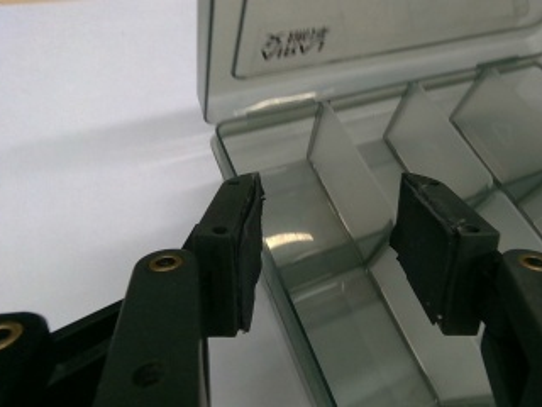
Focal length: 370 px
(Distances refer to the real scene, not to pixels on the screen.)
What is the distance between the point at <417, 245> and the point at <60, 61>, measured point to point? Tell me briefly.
~9 inches
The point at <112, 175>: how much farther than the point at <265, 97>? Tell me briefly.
Roughly 1 inch farther from the camera.
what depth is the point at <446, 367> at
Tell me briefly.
5 inches from the camera.
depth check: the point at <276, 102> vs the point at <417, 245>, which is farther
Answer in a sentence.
The point at <276, 102>, it's more distant.
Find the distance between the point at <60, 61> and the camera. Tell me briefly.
About 9 inches.
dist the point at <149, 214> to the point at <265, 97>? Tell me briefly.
Around 3 inches, point to point.
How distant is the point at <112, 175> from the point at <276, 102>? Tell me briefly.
Straight line: 3 inches.
